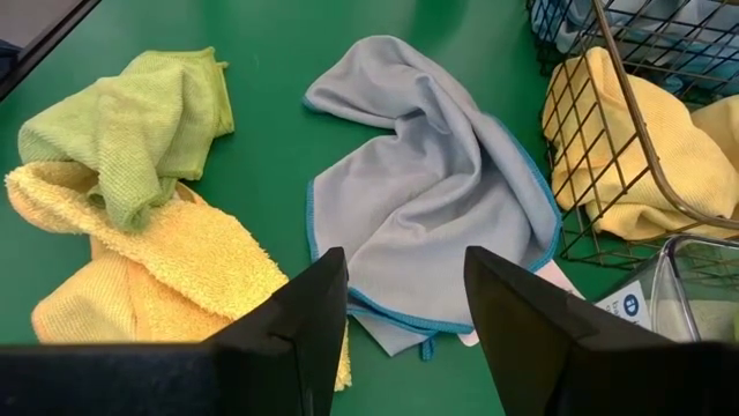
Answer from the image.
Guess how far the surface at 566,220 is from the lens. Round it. Around 32 centimeters
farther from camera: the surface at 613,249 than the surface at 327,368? Yes
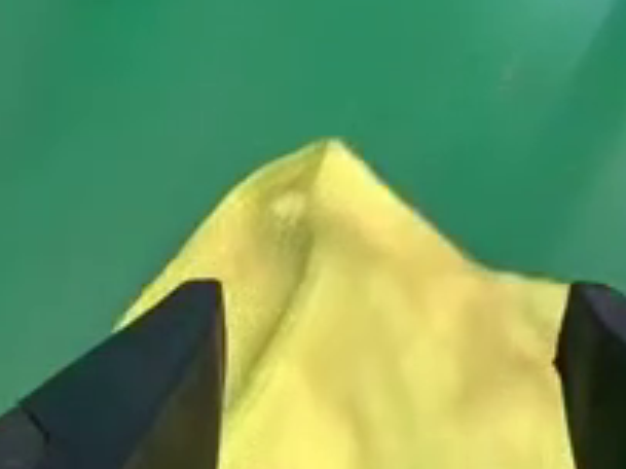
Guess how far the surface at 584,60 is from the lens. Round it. Around 42 centimeters
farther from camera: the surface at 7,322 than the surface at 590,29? No
